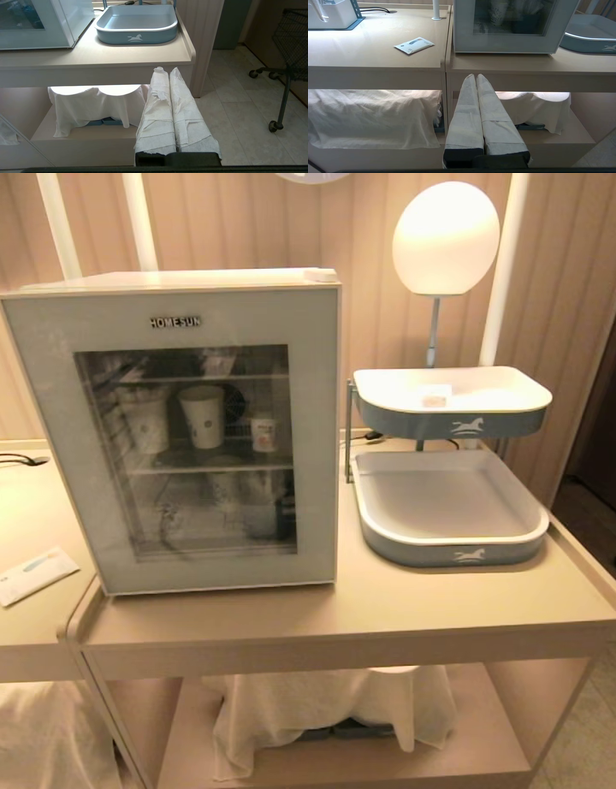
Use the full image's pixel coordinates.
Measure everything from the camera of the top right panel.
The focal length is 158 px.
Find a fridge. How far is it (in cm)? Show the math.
Position in the image: (462, 29)
Opposite edges: (453, 27), (566, 27)
Size in the image = 566 - 453 = 113 px
Actual size ≈ 37.5 cm
Depth = focal length · actual size / size in the image = 158 · 37.5 / 113 = 52.4 cm
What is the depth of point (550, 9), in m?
0.49
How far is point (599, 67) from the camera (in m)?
0.55
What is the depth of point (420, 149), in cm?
87.0
